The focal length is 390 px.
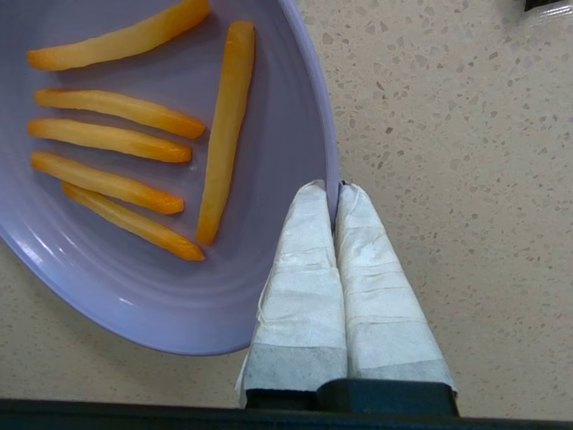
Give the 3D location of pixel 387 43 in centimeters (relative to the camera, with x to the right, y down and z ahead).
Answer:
(4.3, -7.3, 16.2)

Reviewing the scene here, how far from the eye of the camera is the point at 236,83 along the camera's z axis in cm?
15.2

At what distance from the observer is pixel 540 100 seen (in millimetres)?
168

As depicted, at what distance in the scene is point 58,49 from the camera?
171mm

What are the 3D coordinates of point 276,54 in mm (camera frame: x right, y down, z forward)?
(-4, -60, 144)

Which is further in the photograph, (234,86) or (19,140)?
(19,140)

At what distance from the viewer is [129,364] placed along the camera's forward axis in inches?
10.69

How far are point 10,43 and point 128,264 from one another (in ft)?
0.40

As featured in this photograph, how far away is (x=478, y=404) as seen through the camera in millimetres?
266

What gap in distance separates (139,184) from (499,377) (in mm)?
256

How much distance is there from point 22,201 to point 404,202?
0.681 feet

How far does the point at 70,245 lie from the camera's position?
0.720ft

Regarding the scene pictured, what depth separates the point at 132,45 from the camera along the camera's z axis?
6.47 inches

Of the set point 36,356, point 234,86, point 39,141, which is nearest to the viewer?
point 234,86

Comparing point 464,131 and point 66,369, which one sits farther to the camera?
point 66,369

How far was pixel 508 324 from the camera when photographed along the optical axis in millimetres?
229

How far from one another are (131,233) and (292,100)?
0.403 feet
